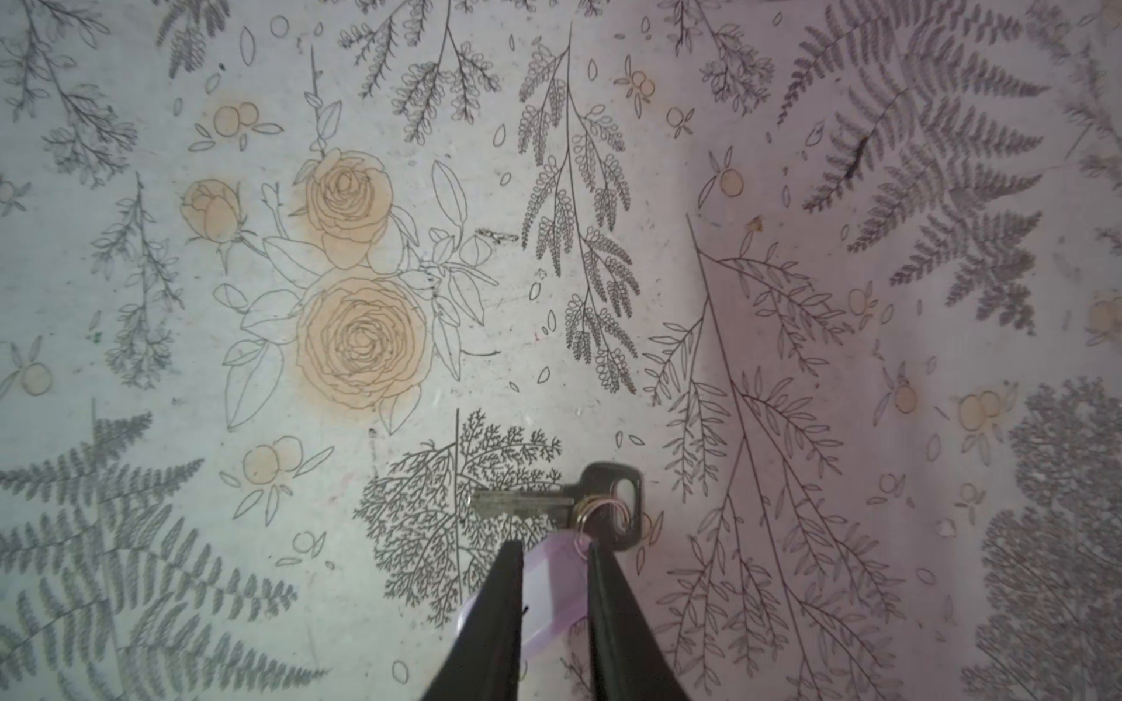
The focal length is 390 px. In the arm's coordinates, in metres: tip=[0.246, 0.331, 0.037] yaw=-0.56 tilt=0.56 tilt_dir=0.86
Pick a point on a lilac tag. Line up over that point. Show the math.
Lilac tag: at (555, 571)
Spot straight below the gripper: (542, 527)
Gap right in the picture ~ 0.003 m
Gap up in the picture ~ -0.012 m
Picture right, in the arm's axes = (cos(yaw), sin(yaw)) = (cos(-0.56), sin(-0.56)) = (0.847, -0.531)
Picture up, in the arm's axes = (-sin(yaw), cos(yaw)) = (0.531, 0.847)
Move = gap right * picture right + gap up * picture up = 0.003 * (0.847, -0.531) + (-0.012) * (0.531, 0.847) = (-0.004, -0.012) m
Goal = tip + move = (0.246, 0.331) + (-0.004, -0.012) = (0.242, 0.319) m
Length of the move = sqrt((-0.004)**2 + (-0.012)**2) = 0.013 m
Lined up to begin with (within 0.02 m)? 0.013 < 0.02, so yes
